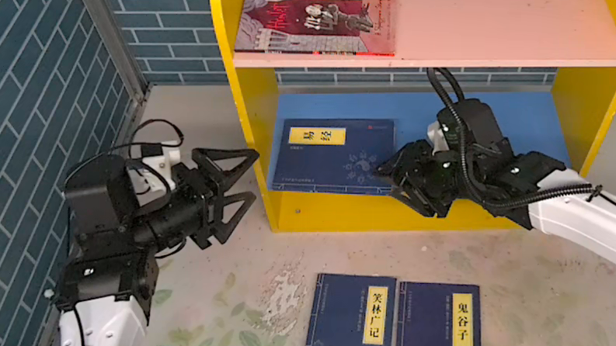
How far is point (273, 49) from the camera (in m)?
0.704
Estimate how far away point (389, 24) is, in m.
0.733
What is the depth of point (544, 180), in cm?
62.9
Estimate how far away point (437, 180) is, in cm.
75.6
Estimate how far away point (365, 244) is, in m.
1.001
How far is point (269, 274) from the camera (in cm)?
96.8
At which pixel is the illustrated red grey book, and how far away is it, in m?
(321, 17), 0.741 m
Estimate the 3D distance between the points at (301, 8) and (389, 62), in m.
0.146
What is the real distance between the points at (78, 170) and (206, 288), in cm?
41.1
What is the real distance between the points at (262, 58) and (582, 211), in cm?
40.9
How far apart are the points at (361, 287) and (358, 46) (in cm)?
41.5
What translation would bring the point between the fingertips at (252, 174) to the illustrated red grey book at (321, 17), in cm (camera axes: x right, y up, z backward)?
9.3, 20.4, 1.8
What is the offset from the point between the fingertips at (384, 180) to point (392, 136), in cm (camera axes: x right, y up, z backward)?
1.2, 6.7, -8.1
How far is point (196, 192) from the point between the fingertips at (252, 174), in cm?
11.2
